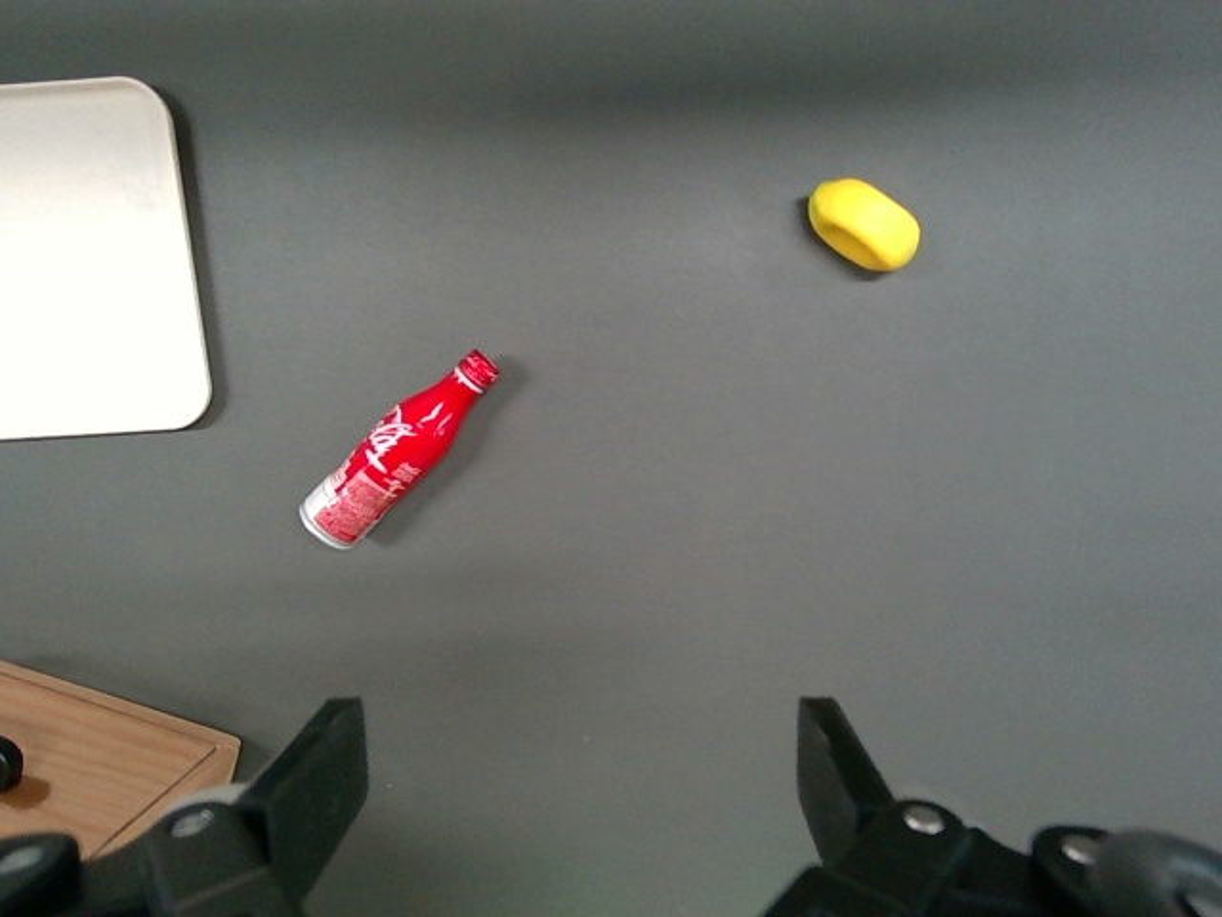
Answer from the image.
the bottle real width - 51 mm
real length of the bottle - 194 mm
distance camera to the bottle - 548 mm
